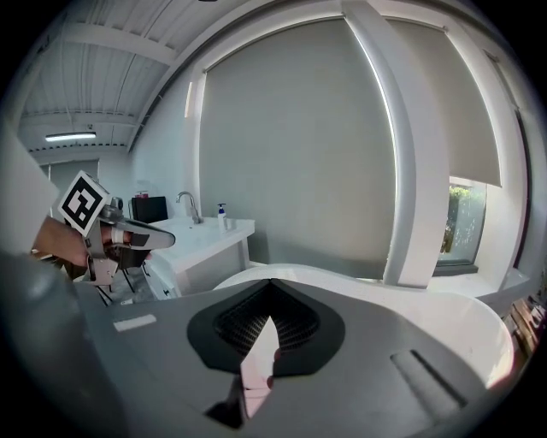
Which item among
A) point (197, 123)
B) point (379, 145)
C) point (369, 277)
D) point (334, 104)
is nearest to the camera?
point (379, 145)

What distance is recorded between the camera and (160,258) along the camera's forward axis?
37.9cm

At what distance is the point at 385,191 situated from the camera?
54.8 cm

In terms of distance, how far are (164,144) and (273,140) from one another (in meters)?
1.451

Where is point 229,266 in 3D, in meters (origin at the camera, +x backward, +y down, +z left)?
(-0.647, 0.264, 0.226)

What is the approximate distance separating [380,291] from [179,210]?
65.59 inches

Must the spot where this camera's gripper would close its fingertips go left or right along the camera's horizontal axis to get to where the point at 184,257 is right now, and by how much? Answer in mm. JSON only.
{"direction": "left", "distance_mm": 292}

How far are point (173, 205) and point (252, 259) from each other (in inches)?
40.86

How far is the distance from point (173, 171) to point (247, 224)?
106.7 cm

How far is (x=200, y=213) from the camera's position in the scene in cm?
120.5

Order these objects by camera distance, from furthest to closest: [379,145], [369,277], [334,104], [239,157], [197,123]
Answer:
[197,123] → [239,157] → [369,277] → [334,104] → [379,145]

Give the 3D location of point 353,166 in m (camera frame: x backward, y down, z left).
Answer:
(-0.600, -0.270, -0.435)

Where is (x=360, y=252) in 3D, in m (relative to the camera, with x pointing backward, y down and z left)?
(-0.654, 0.209, -0.513)

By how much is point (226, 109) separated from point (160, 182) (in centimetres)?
124.5

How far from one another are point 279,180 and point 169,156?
1307mm

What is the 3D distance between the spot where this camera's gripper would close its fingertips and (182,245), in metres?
0.541

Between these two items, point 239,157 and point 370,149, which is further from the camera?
point 239,157

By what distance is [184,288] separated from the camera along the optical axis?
1.289 feet

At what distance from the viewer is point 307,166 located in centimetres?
70.8

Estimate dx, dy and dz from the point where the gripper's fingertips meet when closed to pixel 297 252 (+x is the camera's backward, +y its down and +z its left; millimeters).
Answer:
(-719, 183, -177)

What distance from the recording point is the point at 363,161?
1.872ft

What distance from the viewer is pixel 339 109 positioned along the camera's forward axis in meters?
0.558

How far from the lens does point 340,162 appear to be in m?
0.626

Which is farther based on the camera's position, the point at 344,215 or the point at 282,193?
the point at 282,193

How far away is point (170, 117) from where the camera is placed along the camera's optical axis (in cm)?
107.7

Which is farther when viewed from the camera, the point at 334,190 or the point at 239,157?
the point at 239,157

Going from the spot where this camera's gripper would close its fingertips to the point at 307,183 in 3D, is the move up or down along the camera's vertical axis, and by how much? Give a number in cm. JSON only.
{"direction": "up", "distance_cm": 24.8}
